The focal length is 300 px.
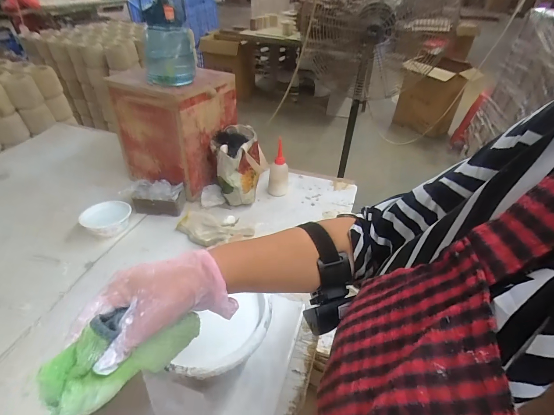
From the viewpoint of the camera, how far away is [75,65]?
2128 millimetres

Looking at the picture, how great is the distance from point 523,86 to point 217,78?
103.7cm

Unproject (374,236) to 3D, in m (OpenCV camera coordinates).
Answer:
(0.103, 0.030, 0.320)

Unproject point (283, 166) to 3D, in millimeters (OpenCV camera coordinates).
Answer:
(20, -122, 895)

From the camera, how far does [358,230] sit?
332mm

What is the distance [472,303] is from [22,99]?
78.15 inches

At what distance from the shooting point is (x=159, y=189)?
81.5 cm

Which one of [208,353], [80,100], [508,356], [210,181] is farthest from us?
[80,100]

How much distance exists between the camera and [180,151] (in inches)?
32.02

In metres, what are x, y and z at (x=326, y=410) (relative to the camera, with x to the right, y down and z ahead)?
(0.037, 0.153, 0.228)

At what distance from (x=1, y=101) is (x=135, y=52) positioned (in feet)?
3.06

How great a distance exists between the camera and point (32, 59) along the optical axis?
2103 millimetres

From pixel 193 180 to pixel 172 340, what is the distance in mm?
652

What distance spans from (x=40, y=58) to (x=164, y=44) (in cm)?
202.8

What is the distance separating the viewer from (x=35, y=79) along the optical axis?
153.8 cm

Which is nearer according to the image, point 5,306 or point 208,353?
point 208,353

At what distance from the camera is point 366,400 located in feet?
0.62

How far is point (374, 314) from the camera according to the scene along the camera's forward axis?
8.94 inches

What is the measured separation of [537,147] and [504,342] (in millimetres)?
122

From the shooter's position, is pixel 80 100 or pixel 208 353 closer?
pixel 208 353

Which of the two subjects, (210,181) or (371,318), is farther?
(210,181)

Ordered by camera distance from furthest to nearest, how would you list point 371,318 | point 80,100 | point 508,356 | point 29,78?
1. point 80,100
2. point 29,78
3. point 371,318
4. point 508,356

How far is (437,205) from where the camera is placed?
0.843 ft
